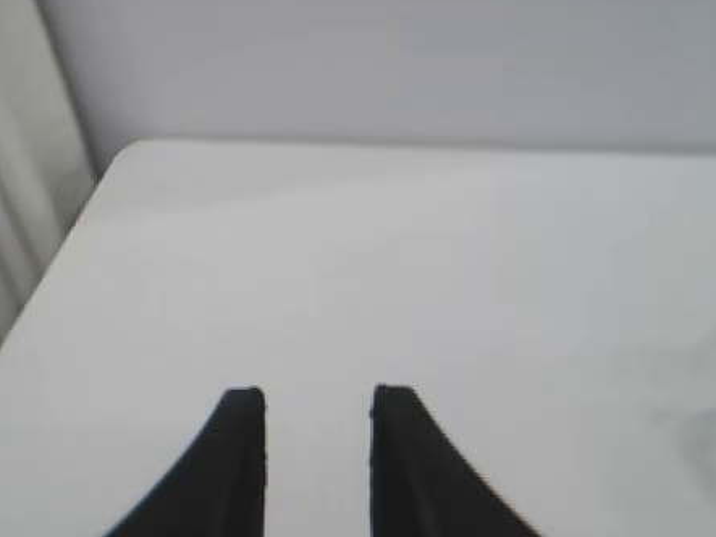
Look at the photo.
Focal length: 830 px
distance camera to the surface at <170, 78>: 66.5 cm
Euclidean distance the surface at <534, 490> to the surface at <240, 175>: 33.5 cm
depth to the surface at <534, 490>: 43.4 cm
